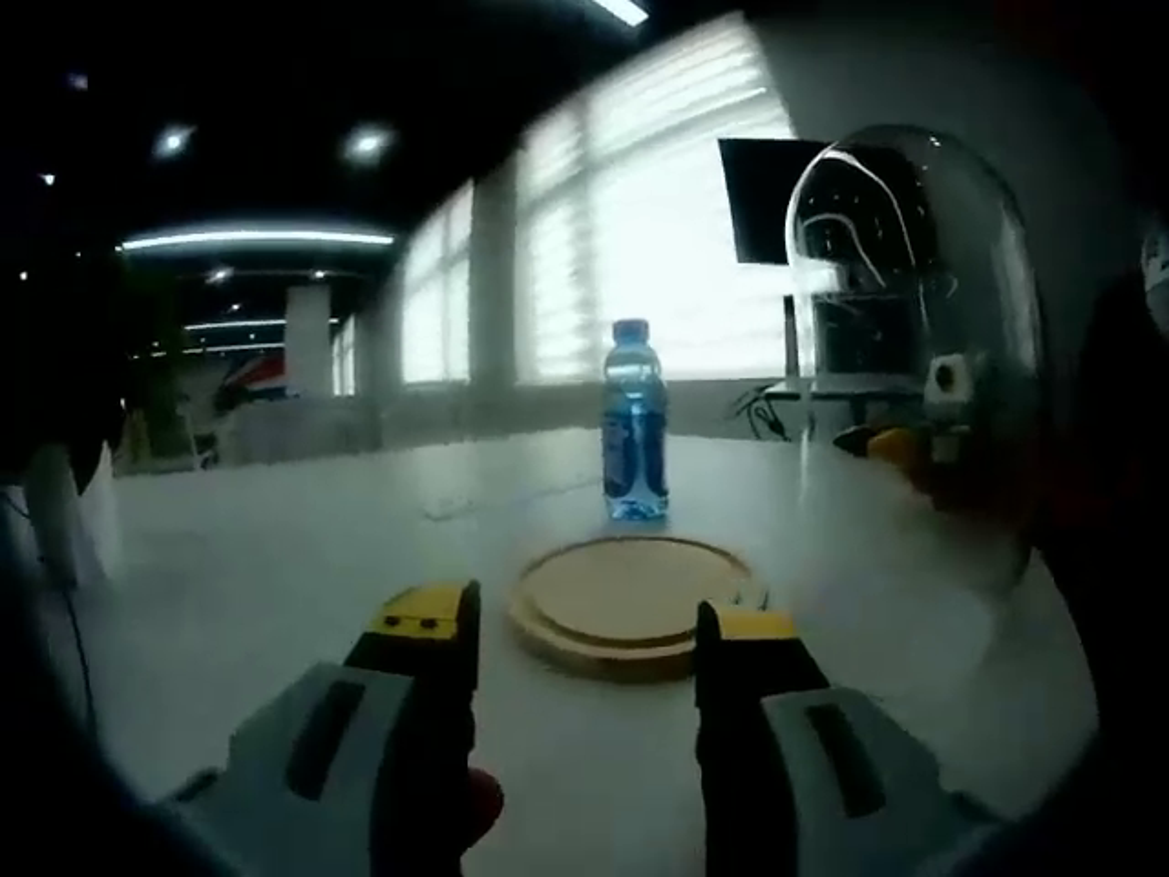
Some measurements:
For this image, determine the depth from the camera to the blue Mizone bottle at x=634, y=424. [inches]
~15.7 inches.
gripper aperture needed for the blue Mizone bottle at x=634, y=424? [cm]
~6.8 centimetres.
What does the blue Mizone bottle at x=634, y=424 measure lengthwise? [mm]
~215 millimetres.
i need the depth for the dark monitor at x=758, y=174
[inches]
~33.1 inches.
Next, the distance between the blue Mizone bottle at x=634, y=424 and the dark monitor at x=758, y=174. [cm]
~93.6 centimetres.
